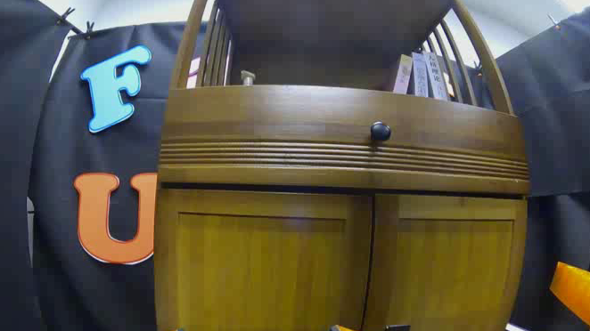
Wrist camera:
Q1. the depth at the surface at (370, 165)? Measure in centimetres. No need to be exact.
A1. 31

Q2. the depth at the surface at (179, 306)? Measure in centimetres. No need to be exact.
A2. 27

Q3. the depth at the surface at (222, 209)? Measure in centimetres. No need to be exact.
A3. 29

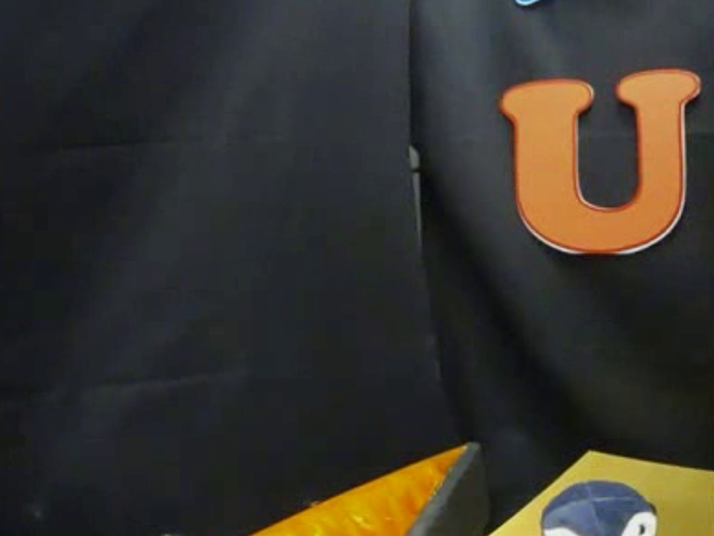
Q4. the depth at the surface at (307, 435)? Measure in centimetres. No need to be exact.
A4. 82

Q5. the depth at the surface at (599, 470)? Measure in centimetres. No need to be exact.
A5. 79

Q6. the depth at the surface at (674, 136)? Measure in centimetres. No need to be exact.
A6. 66

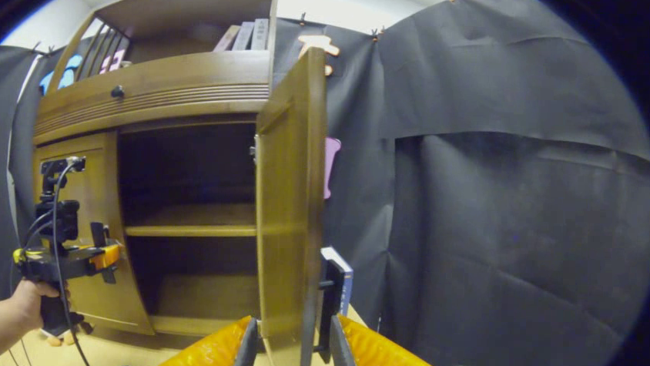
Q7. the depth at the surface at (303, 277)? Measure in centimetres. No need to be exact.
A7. 15

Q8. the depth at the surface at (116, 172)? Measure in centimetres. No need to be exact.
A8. 32

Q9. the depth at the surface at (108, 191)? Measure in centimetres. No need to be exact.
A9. 32

